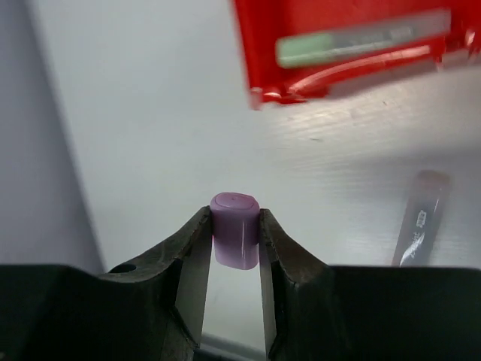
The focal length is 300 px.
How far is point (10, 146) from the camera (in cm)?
47.0
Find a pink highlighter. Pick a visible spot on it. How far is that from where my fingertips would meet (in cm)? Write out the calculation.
Where the fingertips would meet: pixel (235, 216), depth ≈ 14.9 cm
Pink highlighter: pixel (236, 210), depth ≈ 13.2 cm
Forward = object depth − fingertip depth = 13.2 − 14.9 = -1.7 cm
Right of the fingertips ≈ 0.1 cm
Down from the fingertips ≈ -0.5 cm
Straight-line distance = √(forward² + right² + down²) = √((-1.7)² + 0.1² + (-0.5)²) = 1.8 cm
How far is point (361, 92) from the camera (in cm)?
21.8
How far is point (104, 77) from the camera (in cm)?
37.5
